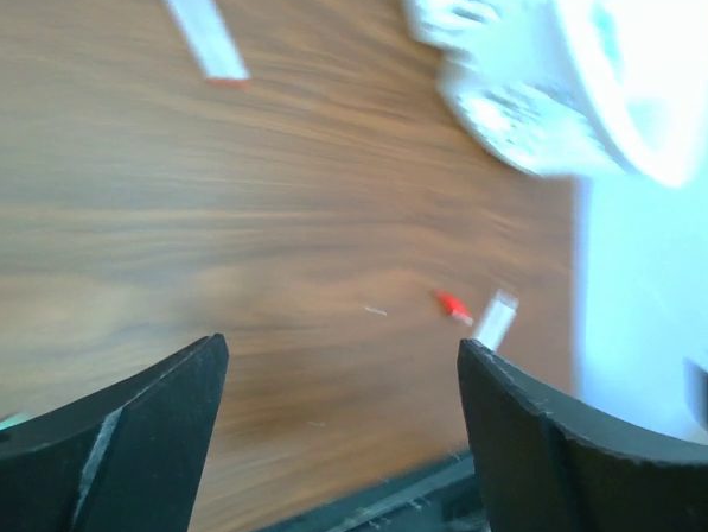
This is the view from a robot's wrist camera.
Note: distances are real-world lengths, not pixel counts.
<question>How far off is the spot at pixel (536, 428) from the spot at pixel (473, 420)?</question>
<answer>I get 4.6 centimetres.</answer>
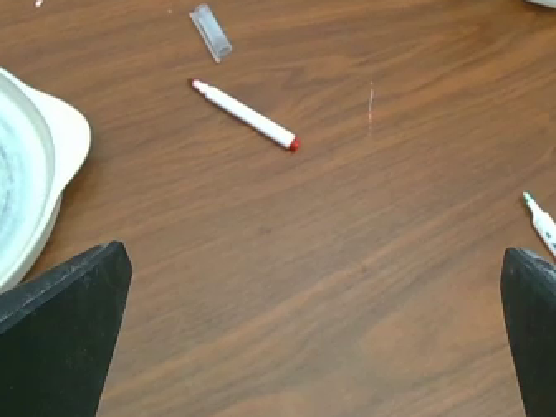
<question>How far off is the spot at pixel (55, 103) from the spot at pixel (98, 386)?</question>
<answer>I get 29.4 centimetres.</answer>
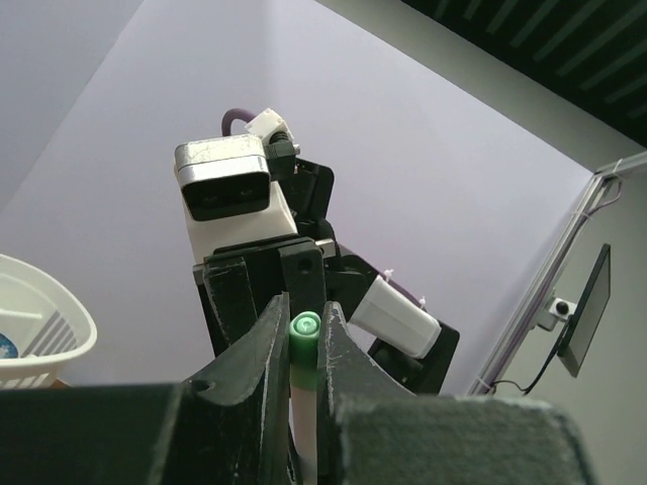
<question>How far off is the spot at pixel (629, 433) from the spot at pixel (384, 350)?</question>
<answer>I get 249.2 centimetres.</answer>
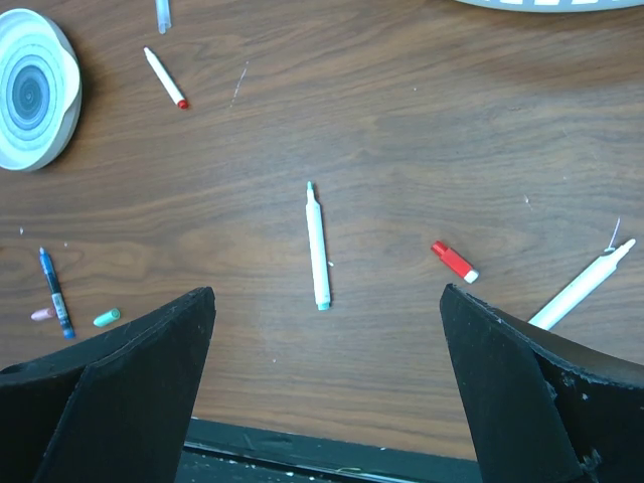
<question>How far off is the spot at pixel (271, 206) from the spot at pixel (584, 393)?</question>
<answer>I get 32.6 centimetres.</answer>
